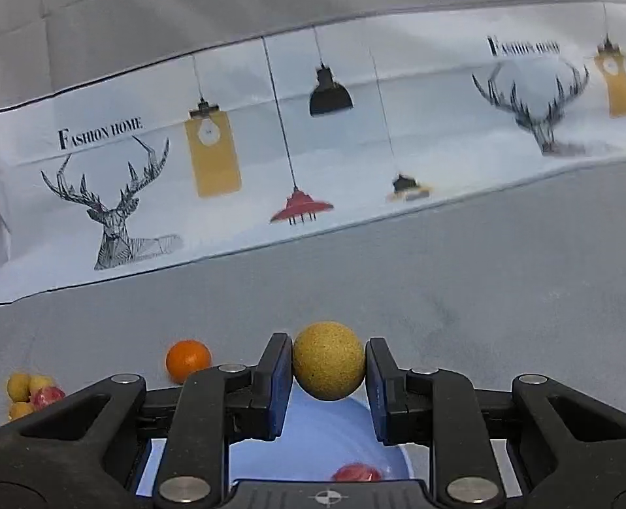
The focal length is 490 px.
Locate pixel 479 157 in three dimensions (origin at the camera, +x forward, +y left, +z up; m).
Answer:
(0.624, -0.225, 0.130)

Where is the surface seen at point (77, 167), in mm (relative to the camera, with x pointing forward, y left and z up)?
(631, 335, 120)

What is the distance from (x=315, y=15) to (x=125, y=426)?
0.625 metres

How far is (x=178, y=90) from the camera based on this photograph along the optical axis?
0.621 metres

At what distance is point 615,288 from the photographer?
36.2cm

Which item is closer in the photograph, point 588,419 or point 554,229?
point 588,419

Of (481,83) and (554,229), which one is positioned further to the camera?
(481,83)

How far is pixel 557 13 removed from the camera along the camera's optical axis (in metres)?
0.592

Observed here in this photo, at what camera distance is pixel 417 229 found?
521mm

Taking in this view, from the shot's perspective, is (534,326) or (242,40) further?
(242,40)

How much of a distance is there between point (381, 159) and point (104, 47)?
421 mm

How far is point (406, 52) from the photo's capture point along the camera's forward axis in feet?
1.997

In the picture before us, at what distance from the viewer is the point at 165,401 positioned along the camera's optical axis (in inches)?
3.69

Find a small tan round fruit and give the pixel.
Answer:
(328,360)

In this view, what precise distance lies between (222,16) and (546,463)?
2.152 ft

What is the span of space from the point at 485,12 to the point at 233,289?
0.501 metres

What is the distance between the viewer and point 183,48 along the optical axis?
23.85 inches

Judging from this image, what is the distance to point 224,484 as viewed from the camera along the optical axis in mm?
63
